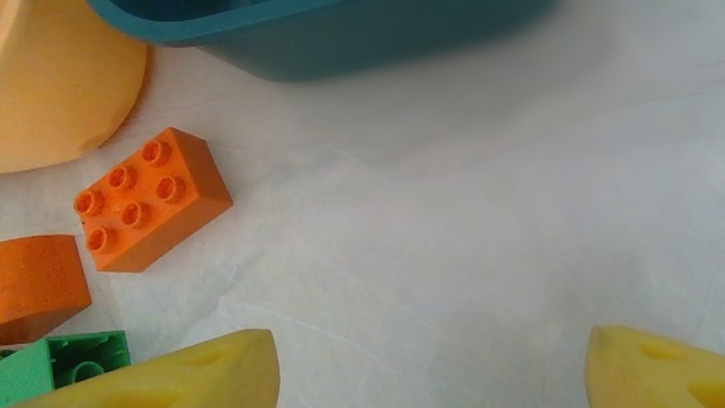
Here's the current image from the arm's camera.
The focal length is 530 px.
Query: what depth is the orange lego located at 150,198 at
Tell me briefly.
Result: Approximately 18.4 cm.
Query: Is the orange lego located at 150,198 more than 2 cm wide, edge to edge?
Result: Yes.
